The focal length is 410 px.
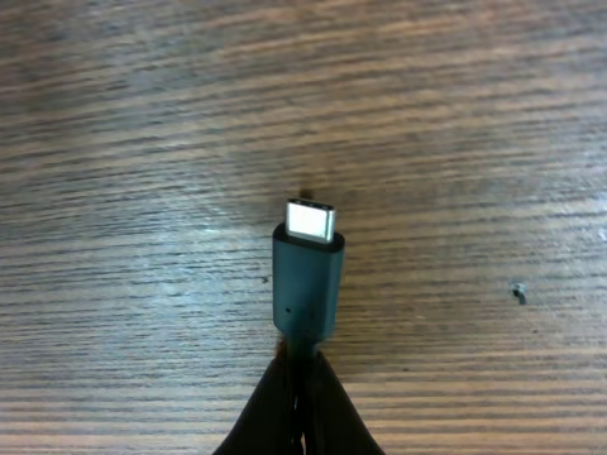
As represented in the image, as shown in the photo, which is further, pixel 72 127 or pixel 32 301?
pixel 32 301

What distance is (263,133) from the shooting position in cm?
6.5

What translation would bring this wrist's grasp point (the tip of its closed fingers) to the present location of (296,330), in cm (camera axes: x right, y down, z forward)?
(-0.1, -1.4, -1.1)

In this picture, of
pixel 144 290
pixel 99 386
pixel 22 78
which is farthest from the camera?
pixel 99 386

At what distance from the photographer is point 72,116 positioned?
0.067 m

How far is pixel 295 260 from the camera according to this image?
0.245ft

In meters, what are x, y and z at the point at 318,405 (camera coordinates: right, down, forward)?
(0.002, 0.030, 0.069)

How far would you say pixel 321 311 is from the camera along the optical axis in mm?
80

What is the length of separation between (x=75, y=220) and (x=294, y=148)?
0.046m

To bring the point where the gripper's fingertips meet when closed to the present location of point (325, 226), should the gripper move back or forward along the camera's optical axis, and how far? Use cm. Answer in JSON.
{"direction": "back", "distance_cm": 2.3}

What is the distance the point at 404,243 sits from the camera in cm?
7.4

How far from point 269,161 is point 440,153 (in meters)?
0.027

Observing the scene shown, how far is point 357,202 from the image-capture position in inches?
2.78

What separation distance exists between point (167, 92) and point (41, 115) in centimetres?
2.3

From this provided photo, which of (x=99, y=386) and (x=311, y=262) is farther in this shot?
(x=99, y=386)

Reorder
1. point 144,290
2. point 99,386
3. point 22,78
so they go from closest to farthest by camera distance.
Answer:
point 22,78, point 144,290, point 99,386

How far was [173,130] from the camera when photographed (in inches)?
2.62

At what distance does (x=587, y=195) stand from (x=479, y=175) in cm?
1.8

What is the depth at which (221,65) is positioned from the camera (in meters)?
0.060

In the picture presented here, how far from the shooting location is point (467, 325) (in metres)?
0.084

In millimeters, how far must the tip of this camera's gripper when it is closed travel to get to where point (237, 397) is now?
22

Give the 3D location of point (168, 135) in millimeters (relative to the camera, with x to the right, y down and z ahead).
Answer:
(-22, -15, 67)

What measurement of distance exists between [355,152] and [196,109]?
0.085ft

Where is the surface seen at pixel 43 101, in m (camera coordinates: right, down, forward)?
(-0.042, -0.020, 0.066)

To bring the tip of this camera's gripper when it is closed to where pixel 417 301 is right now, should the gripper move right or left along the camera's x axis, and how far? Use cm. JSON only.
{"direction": "right", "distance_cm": 2.4}

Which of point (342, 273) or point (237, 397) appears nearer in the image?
point (342, 273)

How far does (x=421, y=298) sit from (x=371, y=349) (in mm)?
18
